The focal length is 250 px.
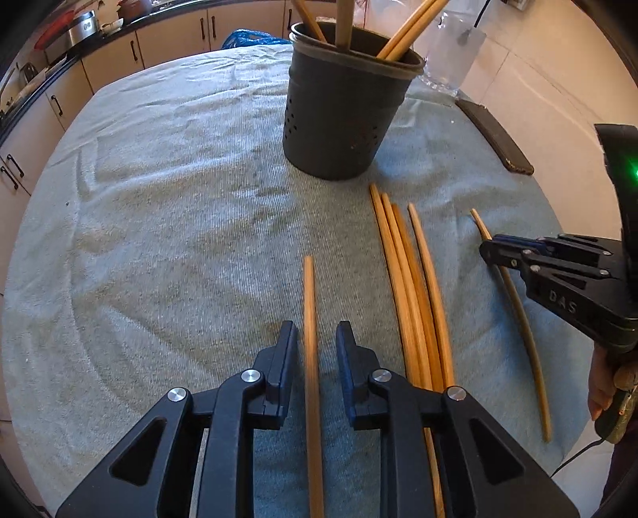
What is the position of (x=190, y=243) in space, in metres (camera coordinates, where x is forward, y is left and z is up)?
(0.139, 0.080, 0.014)

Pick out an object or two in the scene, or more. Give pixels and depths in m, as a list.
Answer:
- grey-green cloth [160,199]: 0.148 m

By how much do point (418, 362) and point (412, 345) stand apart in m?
0.011

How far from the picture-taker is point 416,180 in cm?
18.9

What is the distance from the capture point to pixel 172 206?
148 millimetres

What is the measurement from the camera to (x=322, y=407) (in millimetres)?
115

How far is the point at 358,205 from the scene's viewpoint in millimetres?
168

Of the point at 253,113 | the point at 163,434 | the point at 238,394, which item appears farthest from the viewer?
the point at 253,113

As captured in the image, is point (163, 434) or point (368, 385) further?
point (368, 385)

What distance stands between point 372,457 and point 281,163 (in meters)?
0.207

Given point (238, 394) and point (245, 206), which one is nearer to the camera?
point (238, 394)

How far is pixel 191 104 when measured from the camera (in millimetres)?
199

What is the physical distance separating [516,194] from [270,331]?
31.1 centimetres

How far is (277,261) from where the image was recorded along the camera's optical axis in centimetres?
14.3

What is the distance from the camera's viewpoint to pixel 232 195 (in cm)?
15.7

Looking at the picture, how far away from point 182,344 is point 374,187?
0.166 m

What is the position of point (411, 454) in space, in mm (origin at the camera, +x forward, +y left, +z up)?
(41, -22, -44)

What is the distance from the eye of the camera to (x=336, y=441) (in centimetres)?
10.7
